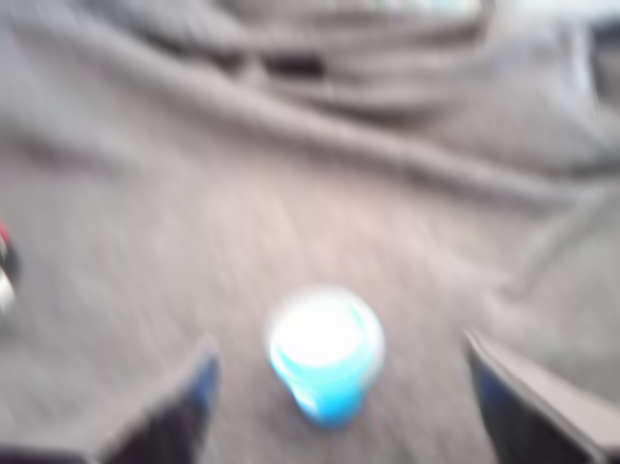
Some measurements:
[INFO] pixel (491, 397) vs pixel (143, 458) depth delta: 2.1 cm
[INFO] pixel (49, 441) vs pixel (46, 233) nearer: Pixel (49, 441)
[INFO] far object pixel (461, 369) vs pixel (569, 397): Pixel (461, 369)
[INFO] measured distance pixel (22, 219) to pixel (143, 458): 23.0 cm
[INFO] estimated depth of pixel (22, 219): 27.6 cm
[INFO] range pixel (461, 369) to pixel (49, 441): 16.8 cm
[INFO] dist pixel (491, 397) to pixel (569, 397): 2.4 cm
